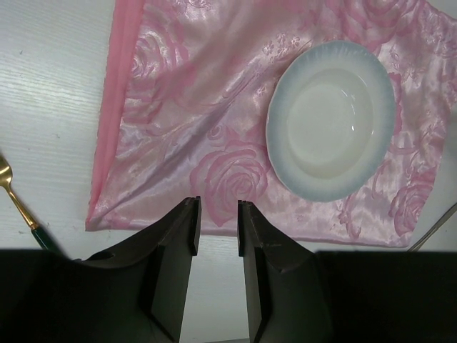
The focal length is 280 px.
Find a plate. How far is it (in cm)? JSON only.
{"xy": [330, 121], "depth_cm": 39.9}
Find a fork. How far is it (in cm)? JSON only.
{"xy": [43, 239], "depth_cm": 29.9}
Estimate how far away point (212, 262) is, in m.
0.390
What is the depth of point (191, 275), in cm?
38.2
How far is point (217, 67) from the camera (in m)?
0.319
